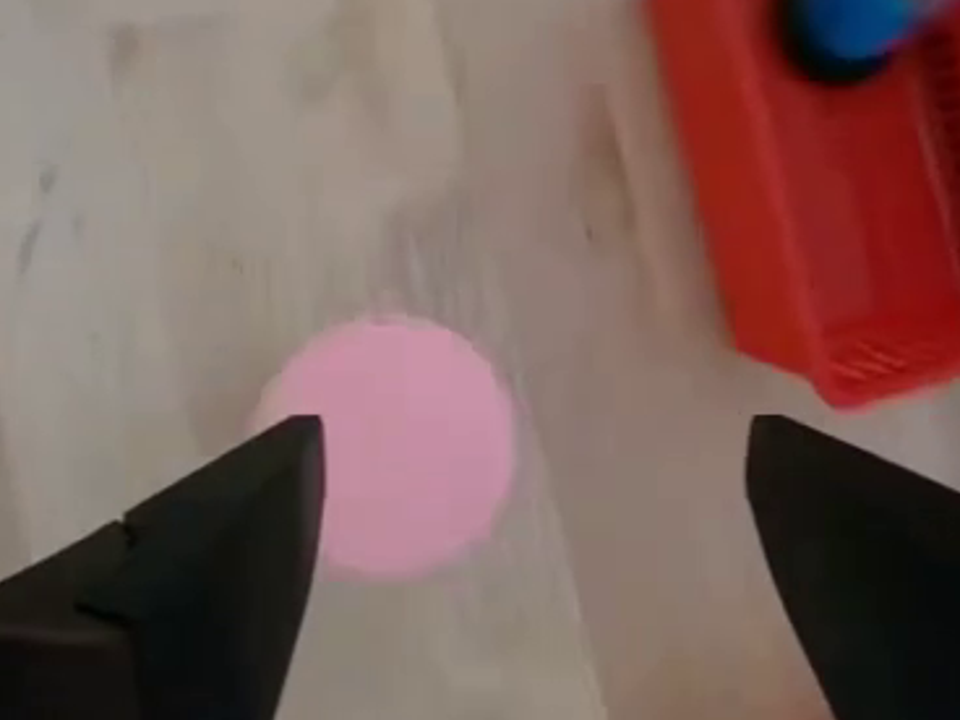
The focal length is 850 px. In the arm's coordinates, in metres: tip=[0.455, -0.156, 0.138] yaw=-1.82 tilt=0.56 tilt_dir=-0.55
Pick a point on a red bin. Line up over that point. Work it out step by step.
Red bin: pixel (896, 196)
Spot straight below the gripper: (478, 449)
Offset right in the image ≈ 0.156 m
Offset up in the image ≈ 0.080 m
Image right, in the arm's axes = (cos(yaw), sin(yaw)) = (cos(-1.82), sin(-1.82)) = (-0.247, -0.969)
Image up, in the arm's axes = (-sin(yaw), cos(yaw)) = (0.969, -0.247)
Move = offset right × image right + offset up × image up = 0.156 × (-0.247, -0.969) + 0.080 × (0.969, -0.247) = (0.039, -0.171) m
New position = tip + move = (0.455, -0.156) + (0.039, -0.171) = (0.494, -0.327) m
Length of the move = √(0.039² + (-0.171)²) = 0.175 m
Lined up already (within 0.02 m)? 0.175 ≥ 0.02, so no
